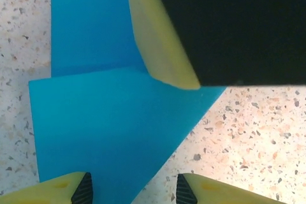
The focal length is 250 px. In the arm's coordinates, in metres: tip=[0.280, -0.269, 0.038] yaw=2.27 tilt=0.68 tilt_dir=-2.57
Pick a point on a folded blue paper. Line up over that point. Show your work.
Folded blue paper: at (106, 125)
Spot straight below the gripper: (129, 176)
Gap right in the image ≈ -0.011 m
Gap up in the image ≈ 0.023 m
Image right, in the arm's axes = (cos(yaw), sin(yaw)) = (cos(2.27), sin(2.27)) = (-0.644, 0.765)
Image up, in the arm's axes = (-sin(yaw), cos(yaw)) = (-0.765, -0.644)
Move = gap right × image right + gap up × image up = -0.011 × (-0.644, 0.765) + 0.023 × (-0.765, -0.644) = (-0.011, -0.023) m
New position = tip + move = (0.280, -0.269) + (-0.011, -0.023) = (0.269, -0.292) m
Length of the move = √((-0.011)² + (-0.023)²) = 0.025 m
Lined up before the move (within 0.02 m)? 0.025 ≥ 0.02, so no
